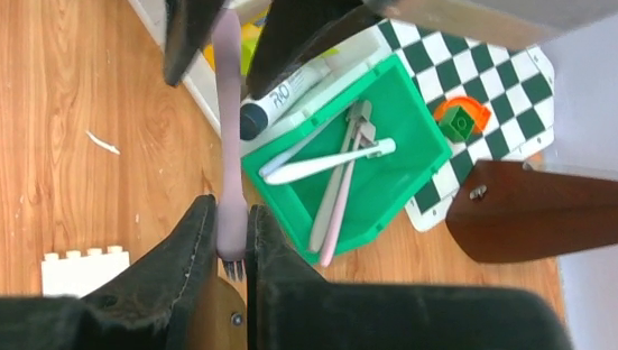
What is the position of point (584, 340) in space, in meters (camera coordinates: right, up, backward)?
(0.372, -0.224, -0.706)

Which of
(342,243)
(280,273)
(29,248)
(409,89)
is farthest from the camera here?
(409,89)

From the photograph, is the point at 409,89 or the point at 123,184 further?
the point at 409,89

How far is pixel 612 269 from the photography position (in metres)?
0.673

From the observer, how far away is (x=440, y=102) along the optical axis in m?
0.612

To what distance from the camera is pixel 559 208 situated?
0.507 m

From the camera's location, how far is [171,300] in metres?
0.073

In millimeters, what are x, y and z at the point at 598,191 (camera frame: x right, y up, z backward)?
(276, -15, -495)

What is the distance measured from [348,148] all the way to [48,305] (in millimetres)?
483

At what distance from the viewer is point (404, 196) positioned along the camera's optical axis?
1.513 feet

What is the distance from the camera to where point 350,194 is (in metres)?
0.519

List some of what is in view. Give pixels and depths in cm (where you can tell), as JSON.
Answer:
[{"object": "pale pink toothbrush", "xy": [229, 112]}, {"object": "green bin", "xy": [390, 182], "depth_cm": 49.8}]

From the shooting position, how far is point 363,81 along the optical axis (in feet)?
1.465

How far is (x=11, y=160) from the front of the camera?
1.164ft

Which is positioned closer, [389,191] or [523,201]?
[389,191]

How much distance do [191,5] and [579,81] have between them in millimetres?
680

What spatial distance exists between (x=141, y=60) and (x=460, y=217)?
1.295 ft

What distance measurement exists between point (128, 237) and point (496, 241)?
15.69 inches
